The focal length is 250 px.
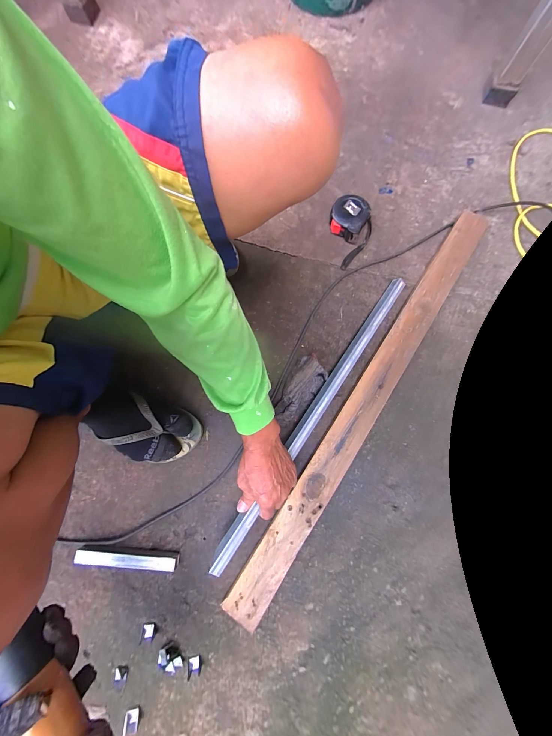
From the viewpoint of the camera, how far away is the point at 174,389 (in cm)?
48.7

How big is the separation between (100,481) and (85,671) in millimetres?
237

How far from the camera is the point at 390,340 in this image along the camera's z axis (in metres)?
0.487

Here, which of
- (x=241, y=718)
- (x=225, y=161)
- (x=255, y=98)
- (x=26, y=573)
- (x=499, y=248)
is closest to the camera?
(x=26, y=573)

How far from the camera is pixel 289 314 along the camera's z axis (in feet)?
1.694

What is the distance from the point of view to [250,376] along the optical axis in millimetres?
305

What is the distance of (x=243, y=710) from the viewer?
391 mm

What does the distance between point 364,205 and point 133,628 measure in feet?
2.855

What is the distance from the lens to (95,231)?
0.504 ft

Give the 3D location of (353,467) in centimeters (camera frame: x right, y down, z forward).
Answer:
(14.1, 18.1, 46.2)

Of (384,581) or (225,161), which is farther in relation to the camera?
(384,581)

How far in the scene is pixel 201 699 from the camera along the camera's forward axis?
1.303ft

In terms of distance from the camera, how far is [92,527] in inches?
17.43

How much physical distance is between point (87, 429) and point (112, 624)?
320mm

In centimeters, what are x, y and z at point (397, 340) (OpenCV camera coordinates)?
(23.4, -5.4, 48.6)

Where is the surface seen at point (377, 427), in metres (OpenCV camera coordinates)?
(0.190, 0.111, 0.473)

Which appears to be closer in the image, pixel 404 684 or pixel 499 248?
pixel 404 684

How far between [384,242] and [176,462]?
2.018ft

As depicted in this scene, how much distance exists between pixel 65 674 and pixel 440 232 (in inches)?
36.42

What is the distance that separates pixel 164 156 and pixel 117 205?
84 millimetres

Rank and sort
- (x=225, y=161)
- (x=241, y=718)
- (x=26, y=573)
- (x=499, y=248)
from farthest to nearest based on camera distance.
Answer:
(x=499, y=248), (x=241, y=718), (x=225, y=161), (x=26, y=573)

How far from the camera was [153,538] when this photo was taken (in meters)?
0.441
